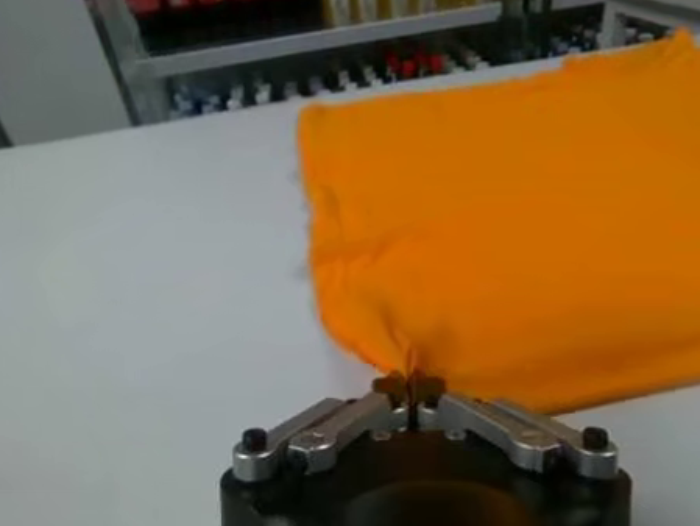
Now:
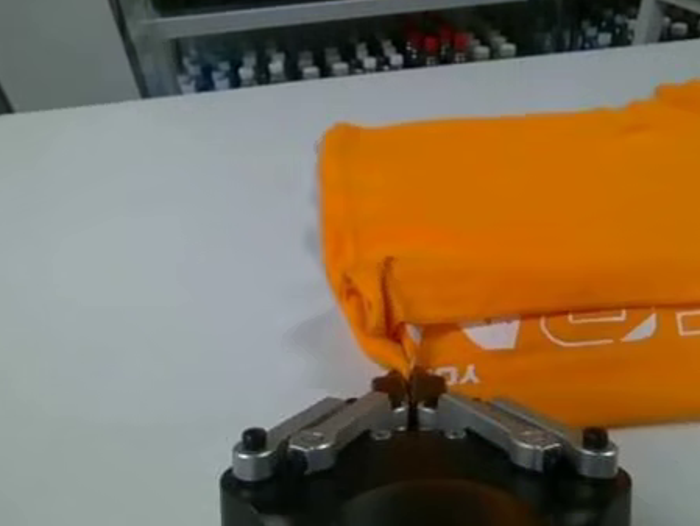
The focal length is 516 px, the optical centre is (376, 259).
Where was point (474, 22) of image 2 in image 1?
[450, 45]
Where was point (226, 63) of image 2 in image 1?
[216, 96]
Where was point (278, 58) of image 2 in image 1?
[264, 89]
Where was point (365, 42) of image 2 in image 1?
[347, 70]
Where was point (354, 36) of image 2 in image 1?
[337, 65]
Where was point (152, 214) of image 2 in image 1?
[140, 223]
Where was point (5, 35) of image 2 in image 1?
[6, 83]
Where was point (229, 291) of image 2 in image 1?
[208, 280]
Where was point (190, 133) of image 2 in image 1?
[176, 153]
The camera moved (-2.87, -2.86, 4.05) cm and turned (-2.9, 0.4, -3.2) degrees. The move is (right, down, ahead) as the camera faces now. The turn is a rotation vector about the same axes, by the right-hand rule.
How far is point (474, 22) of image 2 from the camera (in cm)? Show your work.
In image 1: (450, 45)
Lens distortion: small
With the camera's turn undone = (450, 45) rotated by (2.9, -0.4, 3.2) degrees = (461, 18)
Shift in x = 461 − 474 = -13 px
Pixels from centre = 461 − 376 = 85 px
Depth = (focal length × move right − pixels from centre × move ahead) / shift = (516 × (-2.87) − 85 × 4.05) / (-13) = (-1480.92 − 344.25) / (-13) = -1825.17 / (-13) = 140.4 cm
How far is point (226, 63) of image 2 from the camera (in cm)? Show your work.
In image 1: (216, 96)
Lens distortion: small
With the camera's turn undone = (216, 96) rotated by (2.9, -0.4, 3.2) degrees = (219, 57)
Shift in x = 219 − 226 = -7 px, too small to triangulate
Depth ≈ 131.7 cm
